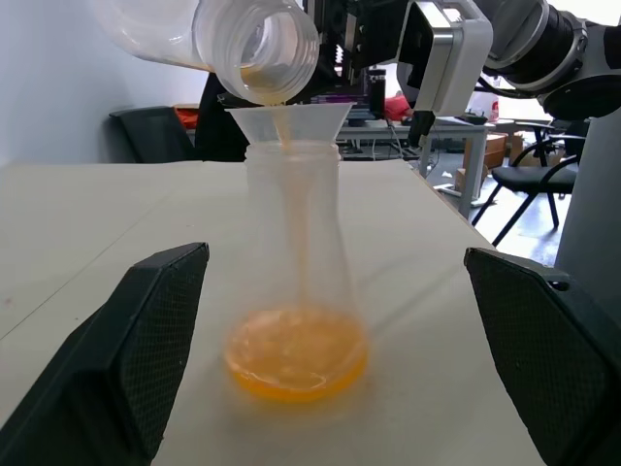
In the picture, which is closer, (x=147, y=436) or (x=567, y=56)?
(x=147, y=436)

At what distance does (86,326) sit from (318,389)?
16.0 centimetres

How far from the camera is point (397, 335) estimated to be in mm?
250

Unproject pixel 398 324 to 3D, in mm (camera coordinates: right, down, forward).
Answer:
(62, 63, 261)

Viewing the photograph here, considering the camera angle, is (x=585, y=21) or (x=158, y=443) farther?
(x=585, y=21)

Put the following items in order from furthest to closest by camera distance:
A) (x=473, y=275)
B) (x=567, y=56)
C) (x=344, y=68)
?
(x=567, y=56) → (x=344, y=68) → (x=473, y=275)

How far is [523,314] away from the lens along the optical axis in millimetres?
77

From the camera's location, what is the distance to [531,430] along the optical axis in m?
0.08

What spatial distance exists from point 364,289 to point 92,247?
0.28m

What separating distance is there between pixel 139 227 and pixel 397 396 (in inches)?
13.68

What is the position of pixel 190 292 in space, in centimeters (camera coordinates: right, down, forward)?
(-2.6, 1.3, 8.6)

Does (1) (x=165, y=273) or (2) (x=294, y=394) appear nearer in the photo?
(1) (x=165, y=273)

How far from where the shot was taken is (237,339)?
240mm

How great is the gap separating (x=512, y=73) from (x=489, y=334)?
0.26m

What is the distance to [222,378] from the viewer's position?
0.21 meters

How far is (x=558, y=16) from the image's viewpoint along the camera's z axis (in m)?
0.27

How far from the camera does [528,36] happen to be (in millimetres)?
259

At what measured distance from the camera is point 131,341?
61 millimetres

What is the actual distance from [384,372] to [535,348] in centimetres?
15.8

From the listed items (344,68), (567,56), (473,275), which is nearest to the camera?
(473,275)

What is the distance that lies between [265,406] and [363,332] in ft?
0.27

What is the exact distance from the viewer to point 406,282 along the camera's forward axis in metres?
0.32

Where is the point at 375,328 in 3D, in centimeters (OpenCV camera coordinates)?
(4.6, 6.4, 25.6)
